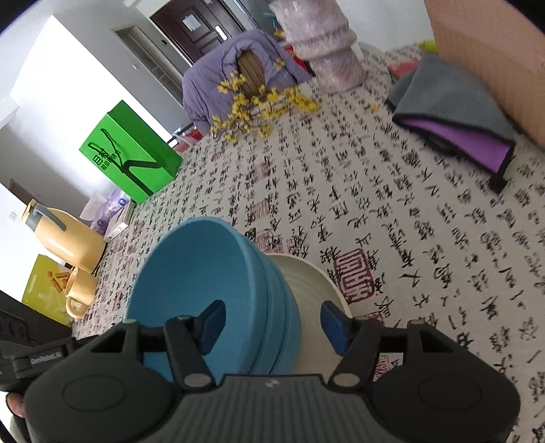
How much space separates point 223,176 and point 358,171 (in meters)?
0.28

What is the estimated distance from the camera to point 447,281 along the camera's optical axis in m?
0.19

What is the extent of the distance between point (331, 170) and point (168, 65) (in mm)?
4253

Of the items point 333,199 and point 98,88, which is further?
point 98,88

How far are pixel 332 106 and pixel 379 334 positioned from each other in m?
0.47

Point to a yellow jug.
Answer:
(61,239)

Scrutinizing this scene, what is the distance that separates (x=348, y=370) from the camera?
0.199 ft

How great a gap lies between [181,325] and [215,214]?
0.36 meters

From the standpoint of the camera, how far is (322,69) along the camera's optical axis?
41.7cm

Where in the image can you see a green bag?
(126, 153)

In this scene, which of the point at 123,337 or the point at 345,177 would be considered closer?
the point at 123,337

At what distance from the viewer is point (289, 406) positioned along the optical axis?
0.156 feet

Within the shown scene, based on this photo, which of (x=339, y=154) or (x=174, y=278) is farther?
(x=339, y=154)

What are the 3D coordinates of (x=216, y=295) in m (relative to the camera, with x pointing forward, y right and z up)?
(0.198, -0.046, -0.039)

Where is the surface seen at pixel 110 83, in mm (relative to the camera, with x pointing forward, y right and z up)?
(1913, -1776, 1773)

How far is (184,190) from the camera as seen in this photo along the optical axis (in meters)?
0.56

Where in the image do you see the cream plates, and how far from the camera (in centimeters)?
(307, 283), 25.0 centimeters

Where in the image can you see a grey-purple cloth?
(453,119)

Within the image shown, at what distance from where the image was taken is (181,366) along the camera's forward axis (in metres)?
0.06

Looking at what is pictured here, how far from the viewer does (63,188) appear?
2877 mm

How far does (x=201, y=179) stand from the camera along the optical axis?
538mm
